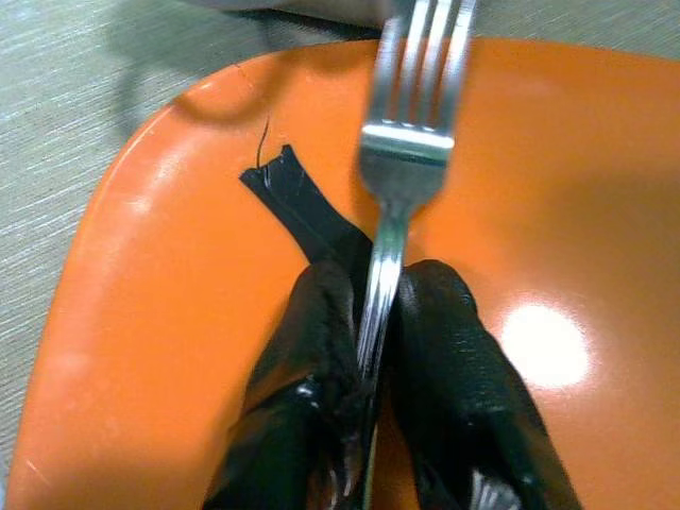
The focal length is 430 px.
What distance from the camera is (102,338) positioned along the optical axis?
3.98 inches

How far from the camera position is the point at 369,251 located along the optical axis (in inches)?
4.23

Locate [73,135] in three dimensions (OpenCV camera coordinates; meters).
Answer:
(-0.083, -0.036, 0.134)

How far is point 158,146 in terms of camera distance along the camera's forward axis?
11.3 centimetres

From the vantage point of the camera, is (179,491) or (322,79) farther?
(322,79)

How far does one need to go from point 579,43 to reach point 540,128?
4.6cm

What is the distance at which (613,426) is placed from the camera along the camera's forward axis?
3.56 inches

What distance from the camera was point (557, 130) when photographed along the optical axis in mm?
110

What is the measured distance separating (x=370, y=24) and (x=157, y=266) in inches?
3.42

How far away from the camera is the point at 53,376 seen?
0.318 feet

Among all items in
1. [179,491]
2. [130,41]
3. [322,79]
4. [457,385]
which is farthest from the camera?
[130,41]

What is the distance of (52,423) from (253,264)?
0.056 m

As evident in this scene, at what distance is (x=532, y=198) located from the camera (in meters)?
0.107

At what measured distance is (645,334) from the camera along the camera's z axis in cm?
9.6

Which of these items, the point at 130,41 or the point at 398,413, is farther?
the point at 130,41

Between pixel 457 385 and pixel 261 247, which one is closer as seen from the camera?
pixel 457 385

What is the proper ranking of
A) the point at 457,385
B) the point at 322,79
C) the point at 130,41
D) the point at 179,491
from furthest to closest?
the point at 130,41
the point at 322,79
the point at 179,491
the point at 457,385

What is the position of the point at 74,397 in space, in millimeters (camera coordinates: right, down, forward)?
(-60, 33, 97)

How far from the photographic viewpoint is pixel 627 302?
0.324ft

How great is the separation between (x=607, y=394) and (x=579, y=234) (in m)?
0.037

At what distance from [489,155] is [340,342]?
68mm

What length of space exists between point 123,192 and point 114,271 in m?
0.020

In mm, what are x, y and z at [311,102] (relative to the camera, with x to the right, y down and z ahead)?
(-8, -40, 116)
